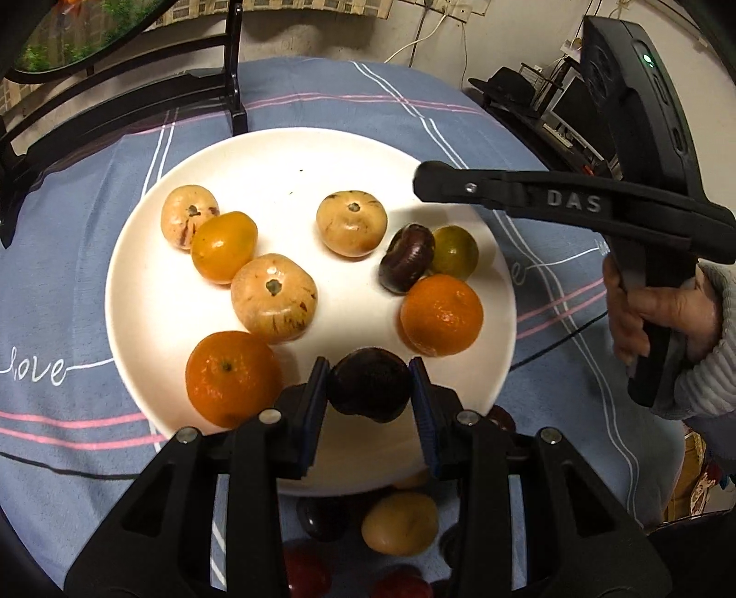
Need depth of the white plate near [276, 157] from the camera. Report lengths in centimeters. 20.4
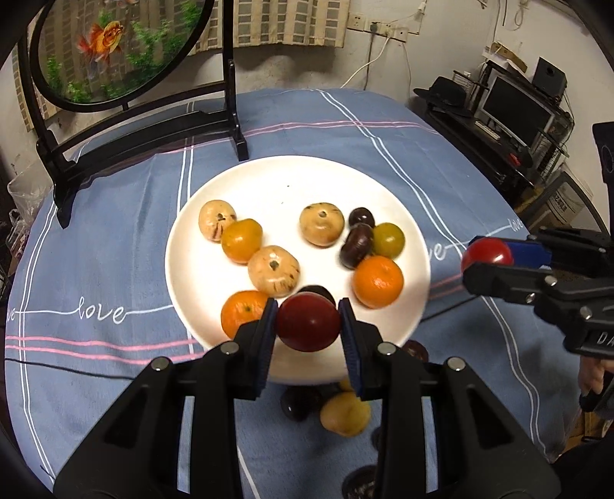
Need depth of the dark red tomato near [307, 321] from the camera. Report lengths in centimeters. 10.3
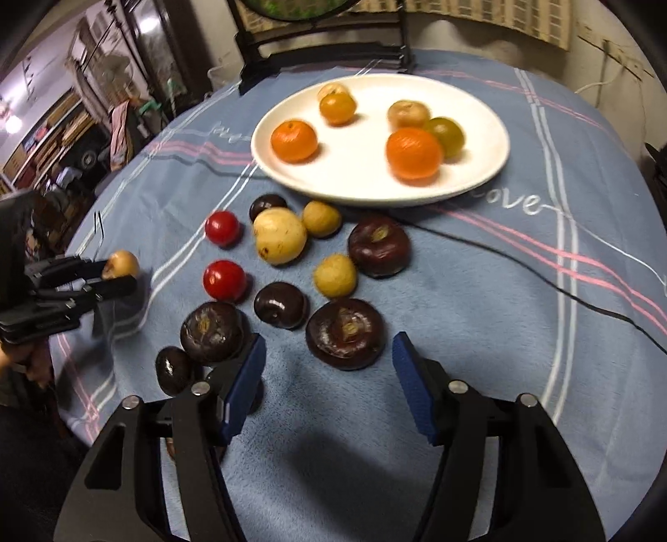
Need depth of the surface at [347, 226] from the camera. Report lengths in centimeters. 19.0
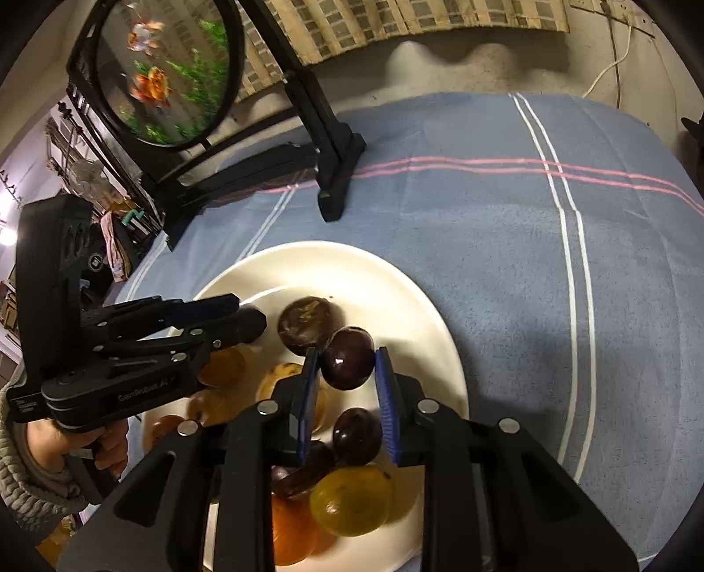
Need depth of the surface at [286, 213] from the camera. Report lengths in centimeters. 31.0
